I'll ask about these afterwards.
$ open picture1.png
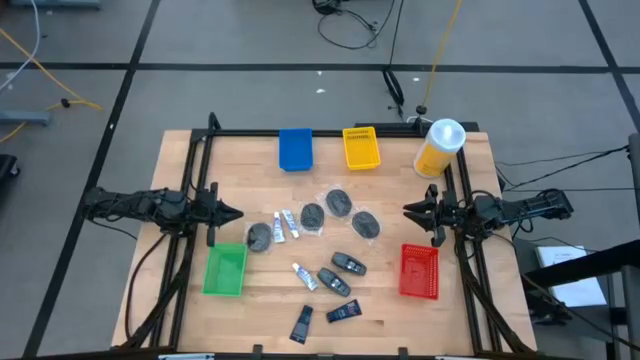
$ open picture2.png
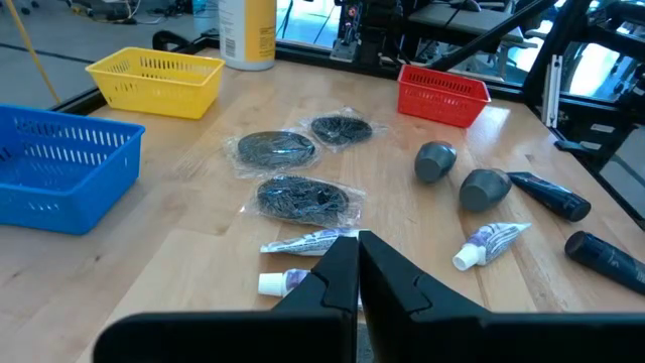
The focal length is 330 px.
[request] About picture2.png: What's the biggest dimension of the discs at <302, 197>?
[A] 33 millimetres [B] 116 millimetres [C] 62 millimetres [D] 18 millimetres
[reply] B
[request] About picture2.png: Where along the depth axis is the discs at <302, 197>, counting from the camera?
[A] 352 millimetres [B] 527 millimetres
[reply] A
